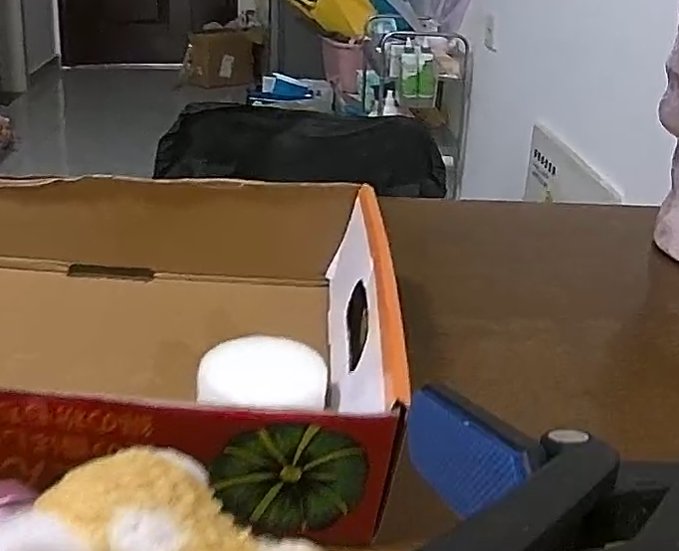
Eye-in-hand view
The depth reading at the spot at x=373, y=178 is 123.9 centimeters.
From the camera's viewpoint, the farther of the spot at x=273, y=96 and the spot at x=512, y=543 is the spot at x=273, y=96.
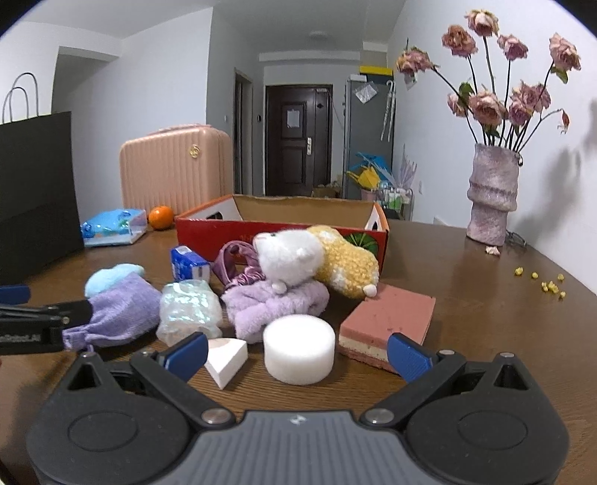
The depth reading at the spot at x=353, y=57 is 346.4 centimeters.
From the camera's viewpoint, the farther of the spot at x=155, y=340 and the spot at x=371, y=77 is the spot at x=371, y=77.
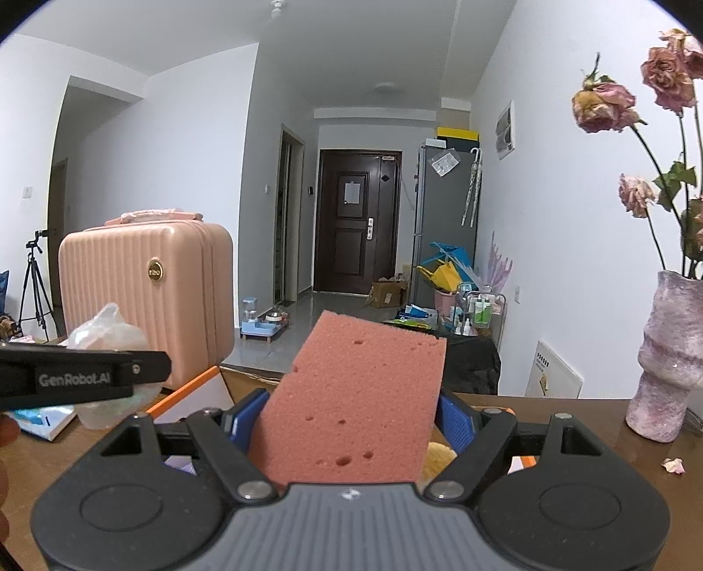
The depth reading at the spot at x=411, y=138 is 402.2 centimeters.
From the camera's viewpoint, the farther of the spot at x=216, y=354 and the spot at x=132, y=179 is the spot at x=132, y=179.
